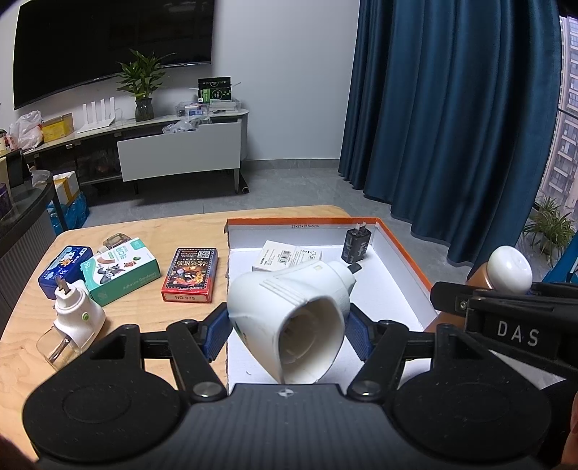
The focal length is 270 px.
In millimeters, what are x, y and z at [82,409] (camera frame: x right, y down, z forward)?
(-52, 41, 43)

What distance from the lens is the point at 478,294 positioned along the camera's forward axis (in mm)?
108

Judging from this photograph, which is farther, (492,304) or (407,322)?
(407,322)

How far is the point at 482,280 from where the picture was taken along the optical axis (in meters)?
0.121

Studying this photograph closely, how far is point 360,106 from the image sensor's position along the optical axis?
1.441 meters

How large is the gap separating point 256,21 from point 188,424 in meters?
1.788

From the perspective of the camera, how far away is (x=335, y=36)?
1.304 meters

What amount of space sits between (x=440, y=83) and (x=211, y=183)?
1.356m

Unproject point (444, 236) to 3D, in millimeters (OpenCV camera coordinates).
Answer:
(758, -56, 1147)

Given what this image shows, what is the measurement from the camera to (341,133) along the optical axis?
69.48 inches

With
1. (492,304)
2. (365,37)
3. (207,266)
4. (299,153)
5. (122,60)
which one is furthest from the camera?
(299,153)

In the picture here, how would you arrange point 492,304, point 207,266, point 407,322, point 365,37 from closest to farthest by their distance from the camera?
point 492,304 → point 407,322 → point 207,266 → point 365,37

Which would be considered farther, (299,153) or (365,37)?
(299,153)

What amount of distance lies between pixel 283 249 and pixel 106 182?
1599mm

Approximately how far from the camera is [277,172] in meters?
1.751

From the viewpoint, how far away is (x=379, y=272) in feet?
1.188

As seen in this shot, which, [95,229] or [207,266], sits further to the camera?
[95,229]

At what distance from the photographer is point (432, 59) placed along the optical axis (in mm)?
858

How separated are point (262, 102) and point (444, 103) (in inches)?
42.45

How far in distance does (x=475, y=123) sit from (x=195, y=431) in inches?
47.97

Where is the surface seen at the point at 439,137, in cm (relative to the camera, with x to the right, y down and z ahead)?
(65.0, -47.6, 94.8)

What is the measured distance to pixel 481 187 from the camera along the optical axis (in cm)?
82.9

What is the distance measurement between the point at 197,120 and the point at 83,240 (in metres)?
0.954
